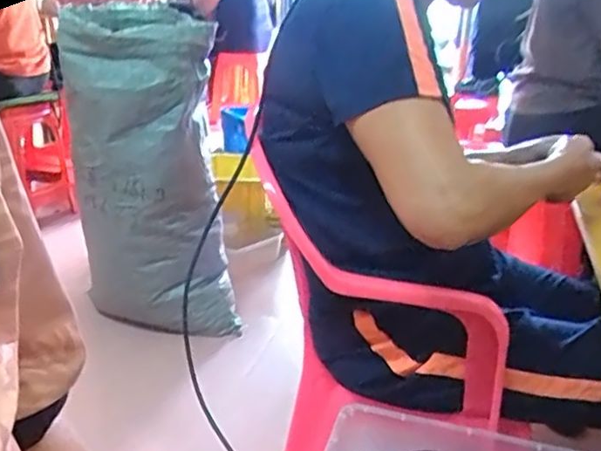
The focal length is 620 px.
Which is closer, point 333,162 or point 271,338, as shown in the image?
point 333,162

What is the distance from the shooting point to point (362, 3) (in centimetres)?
74.6

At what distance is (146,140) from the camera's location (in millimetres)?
1391

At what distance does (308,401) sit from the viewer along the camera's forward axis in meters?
0.91

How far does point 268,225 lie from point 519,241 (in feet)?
3.04

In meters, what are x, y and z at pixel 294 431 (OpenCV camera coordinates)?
(-0.009, 0.311, 0.932)

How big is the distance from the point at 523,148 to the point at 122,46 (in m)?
0.84

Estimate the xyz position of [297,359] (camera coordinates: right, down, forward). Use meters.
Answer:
(-0.011, 0.416, 1.915)

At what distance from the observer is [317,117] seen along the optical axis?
2.549 ft

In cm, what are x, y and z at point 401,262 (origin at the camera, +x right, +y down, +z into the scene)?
(12.4, 4.5, 75.9)

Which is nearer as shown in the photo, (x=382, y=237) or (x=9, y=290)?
(x=9, y=290)

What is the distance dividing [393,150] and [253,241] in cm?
157.2

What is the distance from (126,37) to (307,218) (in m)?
0.73

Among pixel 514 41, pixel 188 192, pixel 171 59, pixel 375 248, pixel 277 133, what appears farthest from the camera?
pixel 514 41

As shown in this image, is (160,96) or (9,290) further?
(160,96)

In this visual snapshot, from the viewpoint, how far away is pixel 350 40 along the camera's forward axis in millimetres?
745

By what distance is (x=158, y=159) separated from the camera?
140.8cm

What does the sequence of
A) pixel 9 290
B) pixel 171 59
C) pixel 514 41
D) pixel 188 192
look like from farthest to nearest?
pixel 514 41
pixel 188 192
pixel 171 59
pixel 9 290

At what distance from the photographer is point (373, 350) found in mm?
798

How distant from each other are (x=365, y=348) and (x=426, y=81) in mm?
352

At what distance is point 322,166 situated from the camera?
77.2 centimetres

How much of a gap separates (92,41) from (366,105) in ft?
2.73

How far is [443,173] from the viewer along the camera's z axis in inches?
23.92
